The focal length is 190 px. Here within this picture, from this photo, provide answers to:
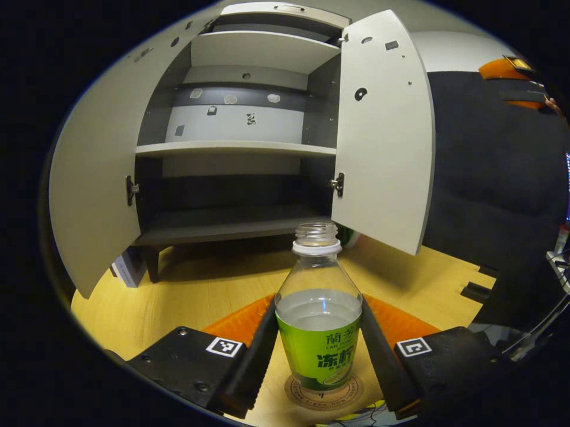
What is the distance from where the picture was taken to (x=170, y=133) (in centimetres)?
48.8

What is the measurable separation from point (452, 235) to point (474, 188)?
41.8 centimetres

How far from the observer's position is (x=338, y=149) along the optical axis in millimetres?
417

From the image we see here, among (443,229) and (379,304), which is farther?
(443,229)

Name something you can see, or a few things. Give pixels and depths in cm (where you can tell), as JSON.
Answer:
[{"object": "bottle", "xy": [319, 320], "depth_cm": 9.1}, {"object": "coaster", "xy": [323, 397]}, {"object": "worktop", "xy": [189, 296], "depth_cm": 35.9}]

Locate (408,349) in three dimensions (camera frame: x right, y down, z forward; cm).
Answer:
(5.1, 7.1, 5.0)

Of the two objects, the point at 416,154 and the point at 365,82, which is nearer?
the point at 416,154

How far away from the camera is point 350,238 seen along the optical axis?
0.58 metres

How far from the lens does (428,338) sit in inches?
2.01

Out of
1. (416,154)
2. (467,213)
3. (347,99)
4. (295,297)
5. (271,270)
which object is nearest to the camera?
(295,297)

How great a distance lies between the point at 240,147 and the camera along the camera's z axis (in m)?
0.34

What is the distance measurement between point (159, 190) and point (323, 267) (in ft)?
1.98

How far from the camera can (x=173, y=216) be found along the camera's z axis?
1.591 ft

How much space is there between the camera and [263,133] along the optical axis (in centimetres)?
60.5

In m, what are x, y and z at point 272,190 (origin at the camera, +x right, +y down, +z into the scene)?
(-0.043, -0.088, 0.641)

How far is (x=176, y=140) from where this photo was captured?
0.50 metres

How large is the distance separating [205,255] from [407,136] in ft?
2.05

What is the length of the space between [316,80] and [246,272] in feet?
2.45
